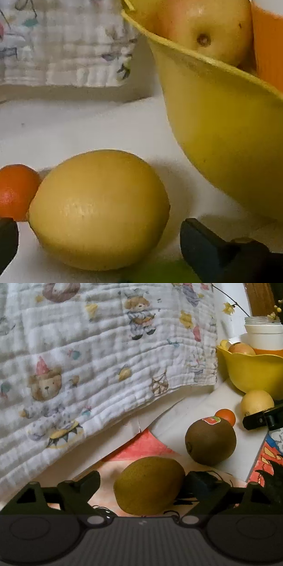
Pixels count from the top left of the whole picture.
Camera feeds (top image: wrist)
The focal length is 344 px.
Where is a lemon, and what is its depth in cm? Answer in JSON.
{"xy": [99, 209], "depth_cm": 13.9}
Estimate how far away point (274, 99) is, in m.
0.09
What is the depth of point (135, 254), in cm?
14.2
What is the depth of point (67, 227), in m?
0.14
